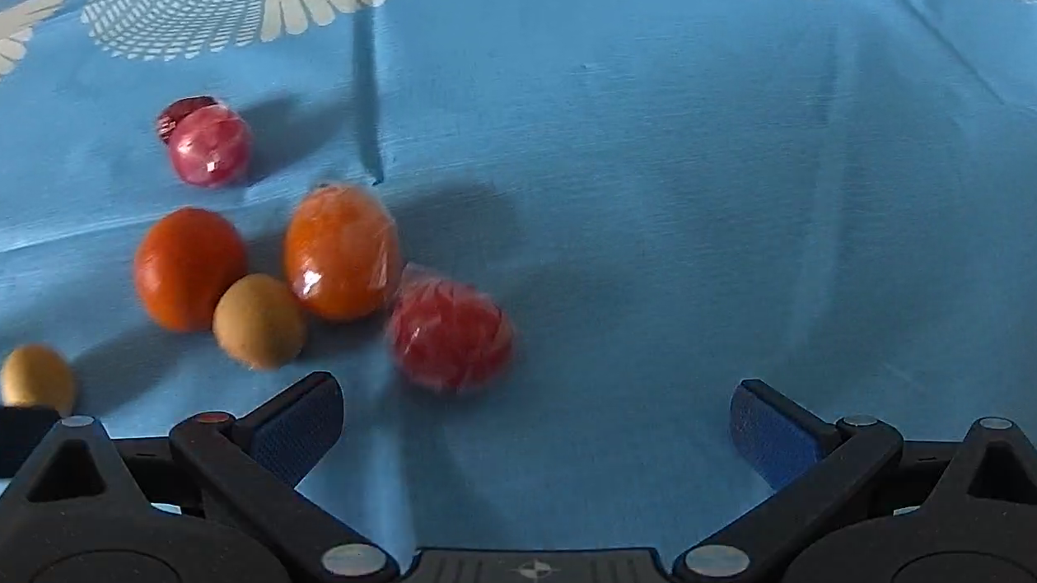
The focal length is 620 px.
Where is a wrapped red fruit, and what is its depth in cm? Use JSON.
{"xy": [450, 337], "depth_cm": 14.5}
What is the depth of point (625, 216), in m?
0.191
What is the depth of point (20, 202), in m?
0.195
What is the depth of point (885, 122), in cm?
22.9
